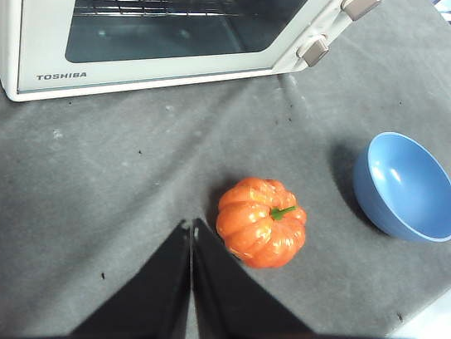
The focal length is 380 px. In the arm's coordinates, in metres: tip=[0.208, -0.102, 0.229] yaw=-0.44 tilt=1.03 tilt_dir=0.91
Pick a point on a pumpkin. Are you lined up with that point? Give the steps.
Pumpkin: pixel (262, 218)
Spot straight below the gripper: (94, 338)
Gap right in the image: about 0.125 m
Gap up in the image: about 0.093 m
Image right, in the arm's axes = (cos(yaw), sin(yaw)) = (cos(-0.44), sin(-0.44)) = (0.905, -0.426)
Image up, in the arm's axes = (-sin(yaw), cos(yaw)) = (0.426, 0.905)
Move = gap right * image right + gap up * image up = 0.125 * (0.905, -0.426) + 0.093 * (0.426, 0.905) = (0.153, 0.031) m
New position = tip + move = (0.208, -0.102) + (0.153, 0.031) = (0.361, -0.071) m
Length of the move = sqrt(0.153^2 + 0.031^2) = 0.156 m
Lined up (within 0.02 m)? 0.156 >= 0.02, so no
